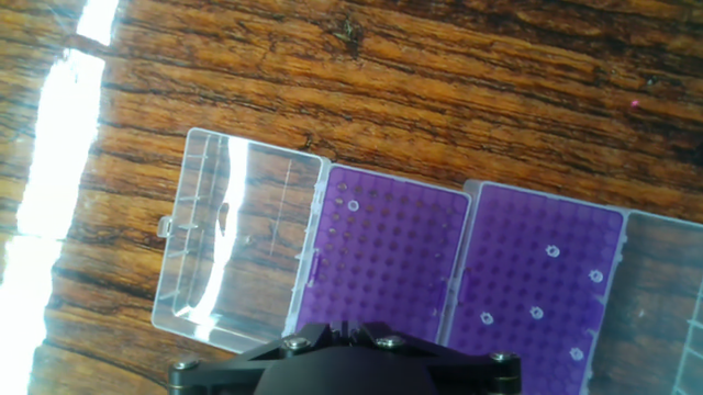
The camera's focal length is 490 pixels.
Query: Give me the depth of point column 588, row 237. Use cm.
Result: Its depth is about 27.6 centimetres.
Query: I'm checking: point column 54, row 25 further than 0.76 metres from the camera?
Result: No.
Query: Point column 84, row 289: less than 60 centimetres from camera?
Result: Yes.
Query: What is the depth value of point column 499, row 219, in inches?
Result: I'd estimate 10.9 inches.
